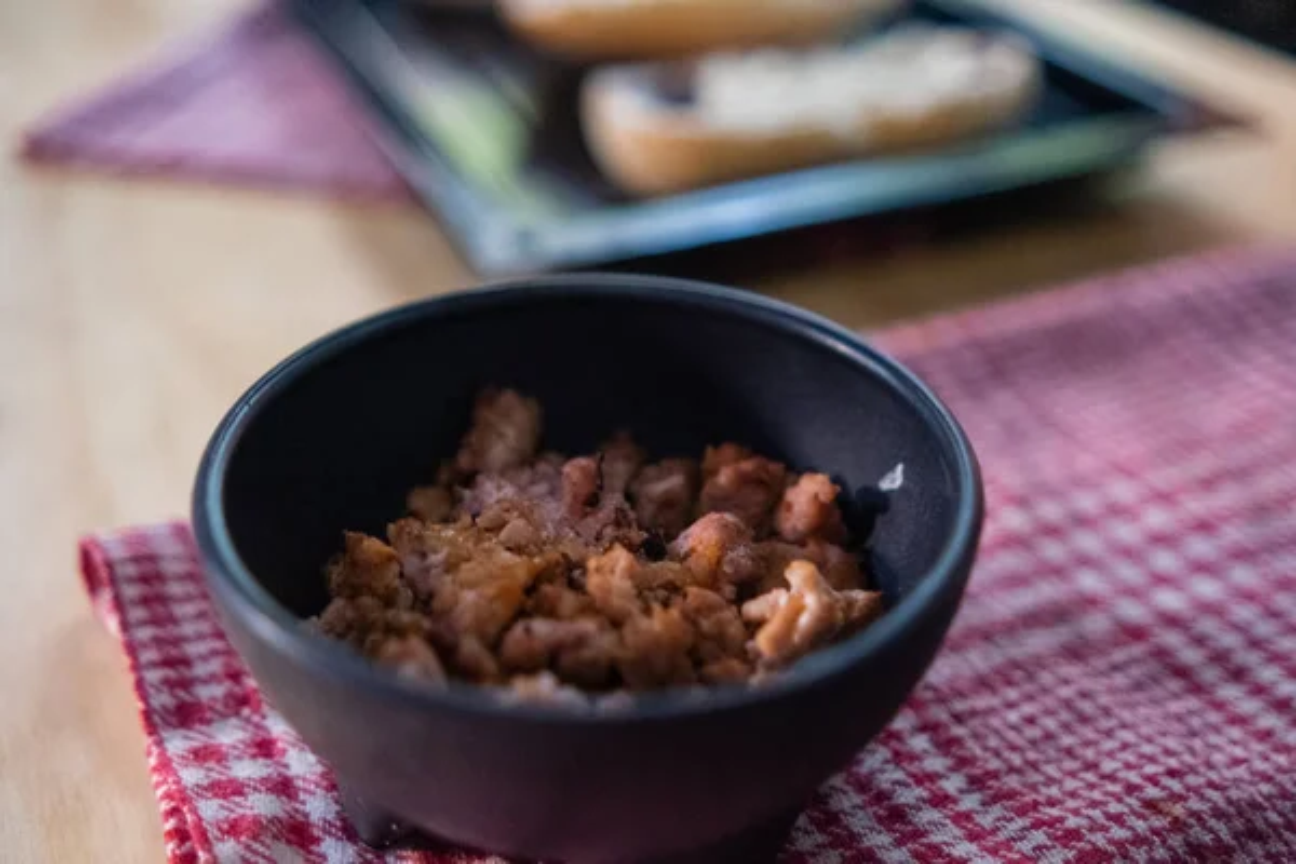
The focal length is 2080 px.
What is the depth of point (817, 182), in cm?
54.0
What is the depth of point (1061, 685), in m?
0.391
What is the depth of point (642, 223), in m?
0.517
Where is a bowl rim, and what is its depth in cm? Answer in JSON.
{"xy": [646, 707], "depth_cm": 28.9}
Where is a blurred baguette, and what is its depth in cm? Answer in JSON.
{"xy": [802, 104], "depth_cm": 56.4}
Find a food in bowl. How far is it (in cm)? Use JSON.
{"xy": [599, 567], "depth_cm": 33.1}
